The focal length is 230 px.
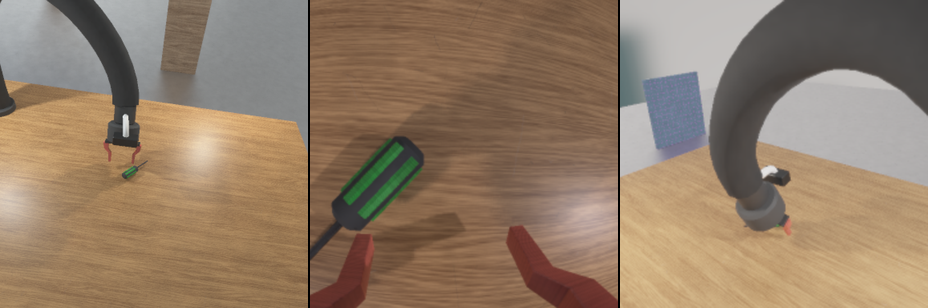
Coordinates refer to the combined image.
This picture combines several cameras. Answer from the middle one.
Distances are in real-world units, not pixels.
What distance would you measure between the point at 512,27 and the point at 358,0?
10.6cm

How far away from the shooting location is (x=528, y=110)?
0.13m

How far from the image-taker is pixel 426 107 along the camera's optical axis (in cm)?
11.7

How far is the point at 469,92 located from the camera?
124 mm

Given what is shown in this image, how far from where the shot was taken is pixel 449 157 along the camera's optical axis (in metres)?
0.12

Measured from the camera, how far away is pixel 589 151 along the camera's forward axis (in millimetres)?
137

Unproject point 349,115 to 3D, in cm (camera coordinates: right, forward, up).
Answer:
(-5.9, 10.8, 2.0)

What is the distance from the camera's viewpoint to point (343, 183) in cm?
10.2

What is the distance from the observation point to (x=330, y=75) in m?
0.11

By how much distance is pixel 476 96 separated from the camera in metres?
0.12

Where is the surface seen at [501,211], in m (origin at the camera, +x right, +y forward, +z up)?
(0.020, 0.118, -0.030)

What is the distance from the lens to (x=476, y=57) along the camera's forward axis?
12.9 centimetres

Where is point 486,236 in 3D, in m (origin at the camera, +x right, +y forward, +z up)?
(0.013, 0.114, -0.042)
